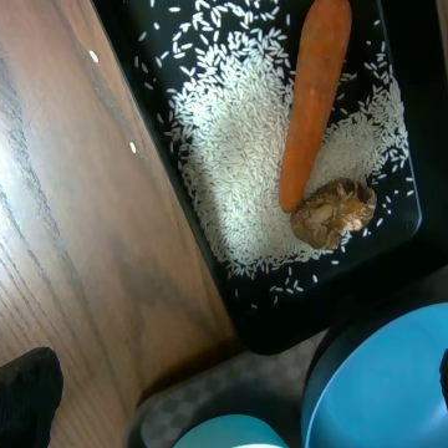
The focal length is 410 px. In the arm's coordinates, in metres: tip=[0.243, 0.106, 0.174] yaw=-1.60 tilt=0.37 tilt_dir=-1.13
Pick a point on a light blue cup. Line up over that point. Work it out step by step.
Light blue cup: at (232, 427)
Spot straight below the gripper: (159, 198)
Error right in the image ≈ 0.041 m
Error up in the image ≈ -0.174 m
Image right, in the arm's axes = (cos(yaw), sin(yaw)) = (cos(-1.60), sin(-1.60)) = (-0.029, -1.000)
Image up, in the arm's axes = (-sin(yaw), cos(yaw)) = (1.000, -0.029)
Move = error right × image right + error up × image up = 0.041 × (-0.029, -1.000) + (-0.174) × (1.000, -0.029) = (-0.175, -0.036) m
Goal = tip + move = (0.243, 0.106) + (-0.175, -0.036) = (0.068, 0.070) m
Length of the move = √((-0.175)² + (-0.036)²) = 0.179 m
Already lined up (within 0.02 m)? 0.179 ≥ 0.02, so no
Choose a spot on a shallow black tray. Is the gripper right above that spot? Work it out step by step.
Shallow black tray: at (390, 256)
Spot straight below the gripper: (159, 198)
Error right in the image ≈ 0.179 m
Error up in the image ≈ -0.057 m
Image right, in the arm's axes = (cos(yaw), sin(yaw)) = (cos(-1.60), sin(-1.60)) = (-0.029, -1.000)
Image up, in the arm's axes = (-sin(yaw), cos(yaw)) = (1.000, -0.029)
Move = error right × image right + error up × image up = 0.179 × (-0.029, -1.000) + (-0.057) × (1.000, -0.029) = (-0.062, -0.177) m
Goal = tip + move = (0.243, 0.106) + (-0.062, -0.177) = (0.181, -0.071) m
Length of the move = √((-0.062)² + (-0.177)²) = 0.188 m
Lined up (within 0.02 m)? 0.188 ≥ 0.02, so no
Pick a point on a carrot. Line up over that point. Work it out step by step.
Carrot: at (329, 20)
Spot straight below the gripper: (159, 198)
Error right in the image ≈ 0.099 m
Error up in the image ≈ 0.108 m
Image right, in the arm's axes = (cos(yaw), sin(yaw)) = (cos(-1.60), sin(-1.60)) = (-0.029, -1.000)
Image up, in the arm's axes = (-sin(yaw), cos(yaw)) = (1.000, -0.029)
Move = error right × image right + error up × image up = 0.099 × (-0.029, -1.000) + 0.108 × (1.000, -0.029) = (0.105, -0.102) m
Goal = tip + move = (0.243, 0.106) + (0.105, -0.102) = (0.348, 0.004) m
Length of the move = √(0.105² + (-0.102)²) = 0.146 m
Already lined up (within 0.02 m)? 0.146 ≥ 0.02, so no
